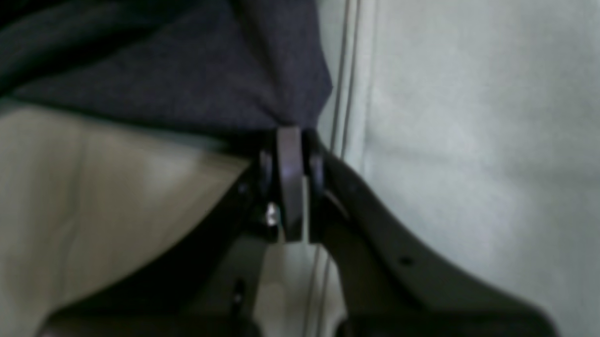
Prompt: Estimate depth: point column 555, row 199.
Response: Around 13.6 centimeters.

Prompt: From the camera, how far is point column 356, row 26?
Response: It's about 15.7 centimeters away.

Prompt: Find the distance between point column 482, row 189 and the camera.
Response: Roughly 13.9 centimeters from the viewpoint.

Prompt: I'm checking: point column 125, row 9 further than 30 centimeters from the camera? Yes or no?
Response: No.

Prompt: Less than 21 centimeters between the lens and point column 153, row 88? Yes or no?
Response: Yes.

